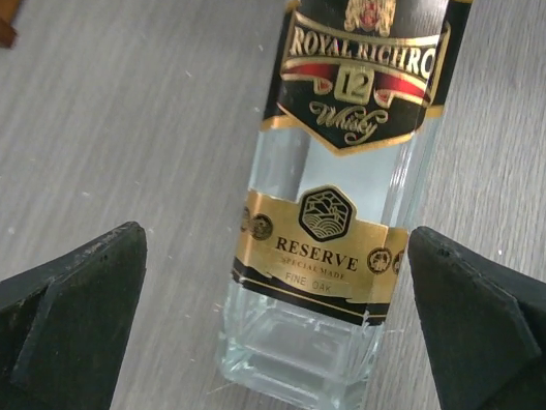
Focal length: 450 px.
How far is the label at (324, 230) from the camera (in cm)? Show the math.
Real size ≈ 4.5 cm
Opposite edges: (301, 305), (338, 189)
Apparent size = √((338 - 301)² + (305 - 189)²) = 122 px
Depth = focal length × real size / apparent size = 450 × 4.5 / 122 = 16.6 cm
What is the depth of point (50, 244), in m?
0.28
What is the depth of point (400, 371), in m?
0.23
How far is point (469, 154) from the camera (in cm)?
25.3
